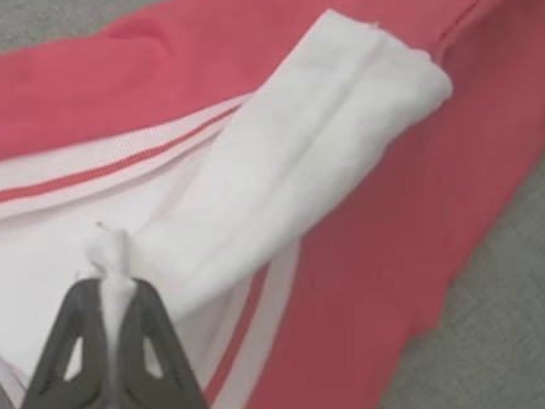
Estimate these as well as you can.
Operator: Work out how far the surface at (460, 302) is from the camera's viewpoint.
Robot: Seen from the camera, the surface at (460, 302) lies at a depth of 22.9 cm.
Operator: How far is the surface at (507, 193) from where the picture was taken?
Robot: Seen from the camera, the surface at (507, 193) lies at a depth of 24.9 cm.
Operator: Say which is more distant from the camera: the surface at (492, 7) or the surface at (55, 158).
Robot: Of the surface at (492, 7) and the surface at (55, 158), the camera is farther from the surface at (492, 7).
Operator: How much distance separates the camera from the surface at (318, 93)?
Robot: Looking through the camera, the surface at (318, 93) is about 15.5 cm away.
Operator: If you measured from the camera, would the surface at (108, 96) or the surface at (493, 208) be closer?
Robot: Of the surface at (108, 96) and the surface at (493, 208), the camera is closer to the surface at (108, 96).
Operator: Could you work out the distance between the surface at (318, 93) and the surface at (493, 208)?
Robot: The distance from the surface at (318, 93) to the surface at (493, 208) is 11.4 cm.
